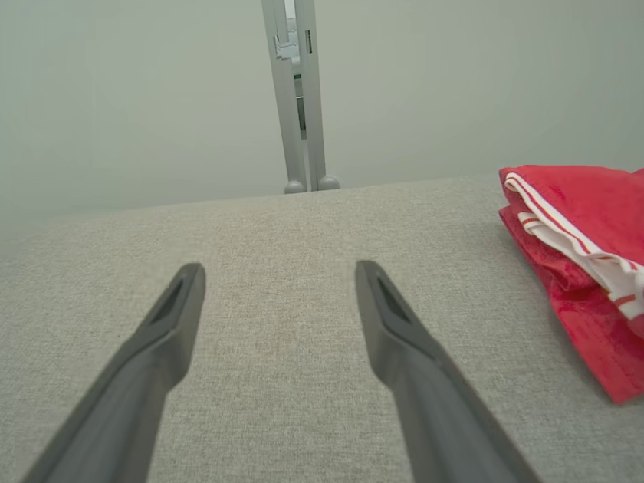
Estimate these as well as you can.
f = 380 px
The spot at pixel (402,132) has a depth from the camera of 724 mm.
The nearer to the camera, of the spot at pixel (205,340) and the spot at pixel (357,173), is the spot at pixel (205,340).
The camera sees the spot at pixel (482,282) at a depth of 291 mm.
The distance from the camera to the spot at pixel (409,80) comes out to 672 mm.
